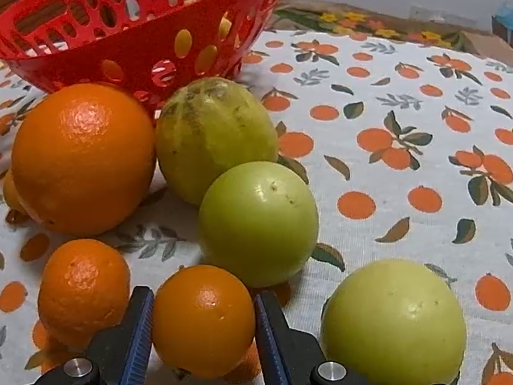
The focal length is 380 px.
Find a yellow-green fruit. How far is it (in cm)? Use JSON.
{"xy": [211, 128], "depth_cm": 16.2}
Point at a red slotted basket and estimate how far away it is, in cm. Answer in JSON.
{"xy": [143, 32], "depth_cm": 17.6}
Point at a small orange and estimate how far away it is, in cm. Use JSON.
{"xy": [204, 307], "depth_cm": 10.7}
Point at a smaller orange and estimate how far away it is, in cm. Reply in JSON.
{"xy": [86, 277], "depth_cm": 13.5}
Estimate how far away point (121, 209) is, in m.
0.179
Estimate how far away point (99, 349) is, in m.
0.088
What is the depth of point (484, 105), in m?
0.235
